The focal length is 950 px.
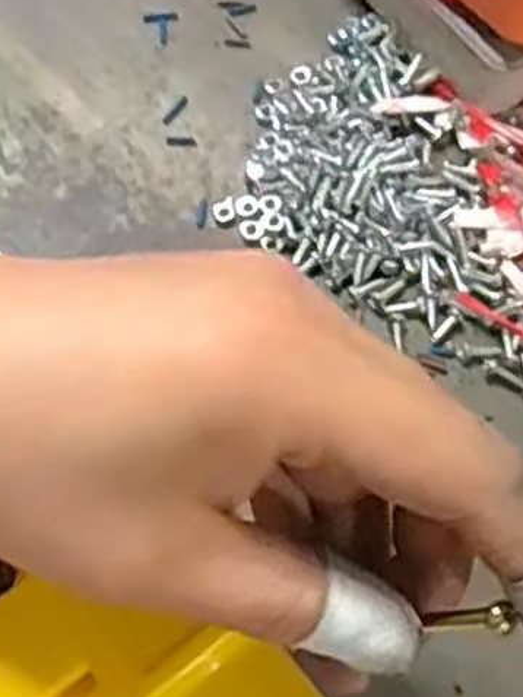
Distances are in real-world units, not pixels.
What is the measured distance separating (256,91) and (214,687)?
0.673 ft

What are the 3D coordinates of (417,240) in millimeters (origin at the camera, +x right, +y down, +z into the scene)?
(50, -35, 308)

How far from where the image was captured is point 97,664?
208 mm

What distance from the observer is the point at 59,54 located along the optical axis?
0.338m

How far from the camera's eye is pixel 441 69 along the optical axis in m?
0.335

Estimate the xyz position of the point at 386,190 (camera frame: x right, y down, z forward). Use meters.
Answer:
(0.041, -0.052, 0.315)

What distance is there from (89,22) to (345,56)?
92mm

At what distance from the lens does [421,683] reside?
0.256 m

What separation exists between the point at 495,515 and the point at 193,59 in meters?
0.234

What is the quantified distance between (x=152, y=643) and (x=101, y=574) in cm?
5.6

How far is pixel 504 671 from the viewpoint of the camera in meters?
0.258

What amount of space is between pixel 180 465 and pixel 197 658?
0.239 ft

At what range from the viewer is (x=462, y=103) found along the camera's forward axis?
0.329 metres

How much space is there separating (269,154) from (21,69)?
0.094 m

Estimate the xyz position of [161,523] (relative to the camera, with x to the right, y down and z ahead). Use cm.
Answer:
(-1.7, 2.9, 15.8)

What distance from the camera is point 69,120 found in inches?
12.92

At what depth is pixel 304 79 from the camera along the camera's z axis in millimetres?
331

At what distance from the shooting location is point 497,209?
0.310 metres
